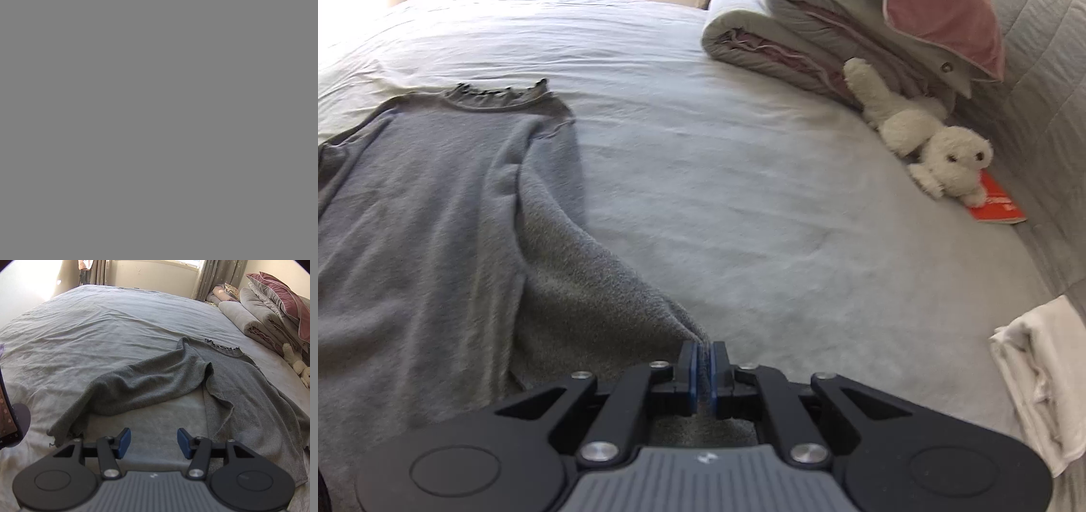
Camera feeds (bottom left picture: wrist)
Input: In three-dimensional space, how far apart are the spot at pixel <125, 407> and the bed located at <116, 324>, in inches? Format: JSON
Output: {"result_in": 13.4}
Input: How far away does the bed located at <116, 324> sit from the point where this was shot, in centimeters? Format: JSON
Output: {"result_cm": 41.8}
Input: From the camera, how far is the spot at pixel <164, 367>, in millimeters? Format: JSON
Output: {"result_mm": 287}
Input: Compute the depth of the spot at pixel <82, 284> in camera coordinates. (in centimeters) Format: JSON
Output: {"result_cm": 157.2}
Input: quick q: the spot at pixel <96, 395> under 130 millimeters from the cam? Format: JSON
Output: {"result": false}
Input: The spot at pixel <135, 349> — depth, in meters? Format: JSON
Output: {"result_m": 0.327}
